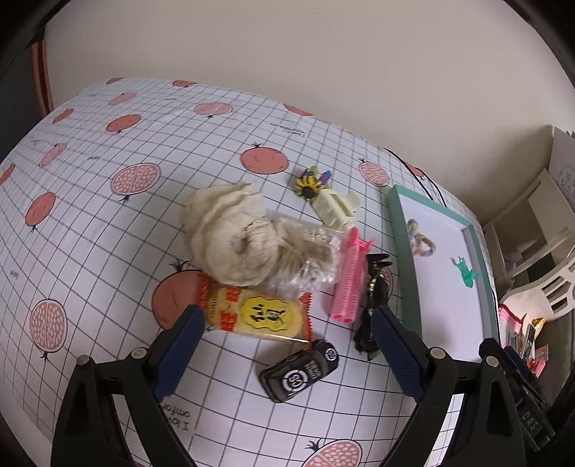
distance between the yellow snack packet @ (254, 312) and the black car key @ (300, 369): 6 cm
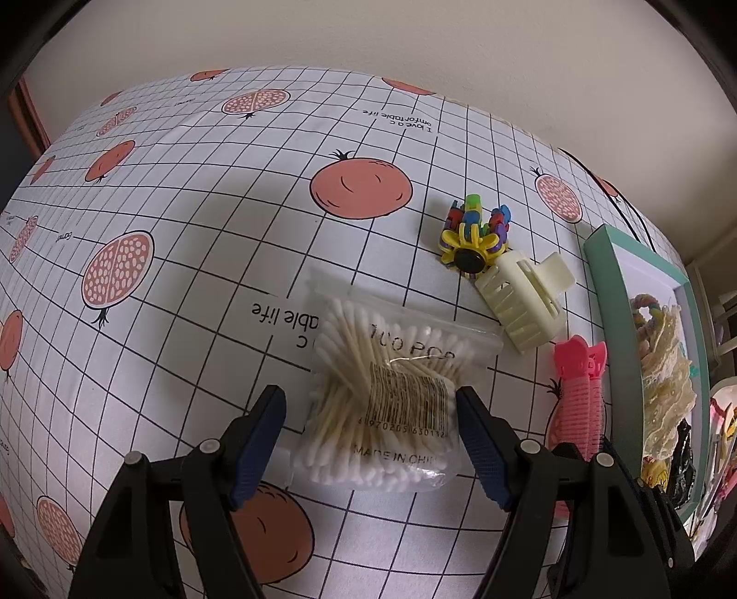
distance between the spot at pixel (434, 436) and the spot at pixel (306, 278): 10 cm
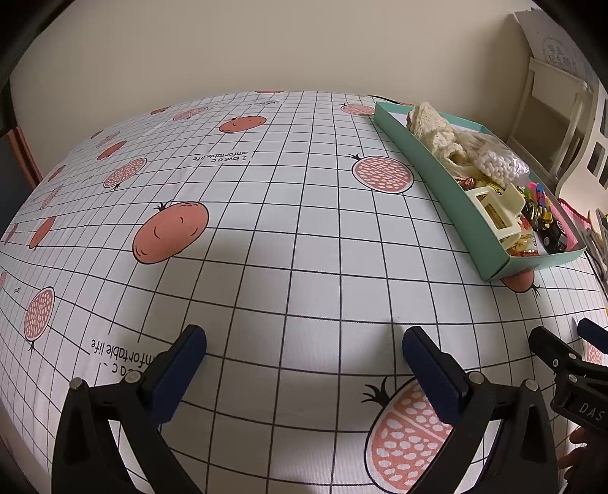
distance between the spot at pixel (453, 303) and the desk @ (266, 266): 12 cm
